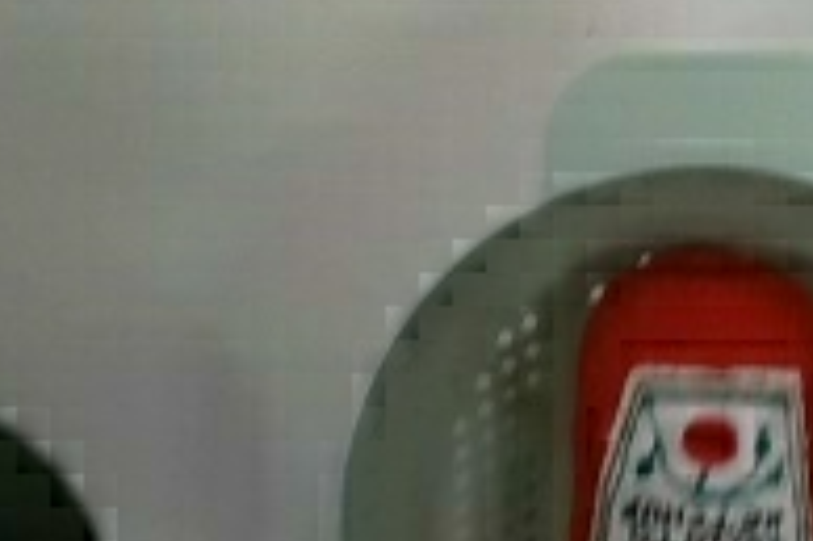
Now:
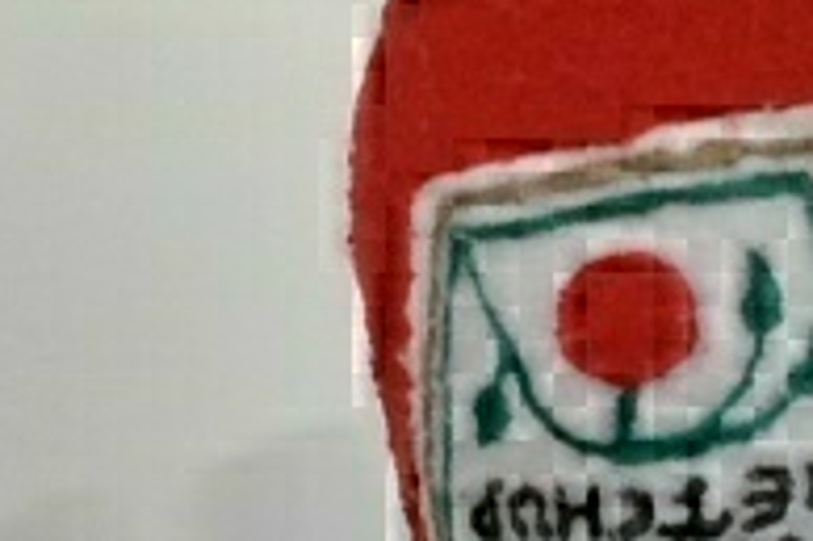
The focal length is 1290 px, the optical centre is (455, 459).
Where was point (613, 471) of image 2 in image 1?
moved
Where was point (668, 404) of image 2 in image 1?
moved
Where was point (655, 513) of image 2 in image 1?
moved
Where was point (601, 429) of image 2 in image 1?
moved
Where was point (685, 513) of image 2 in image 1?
moved
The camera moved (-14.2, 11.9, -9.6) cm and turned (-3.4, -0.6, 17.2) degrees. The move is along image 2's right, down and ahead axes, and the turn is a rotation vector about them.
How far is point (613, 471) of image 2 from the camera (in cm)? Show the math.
Match in image 1: it moved, so can't triangulate
Depth ≈ 14.0 cm
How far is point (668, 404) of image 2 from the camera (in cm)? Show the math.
Match in image 1: it moved, so can't triangulate
Depth ≈ 13.9 cm
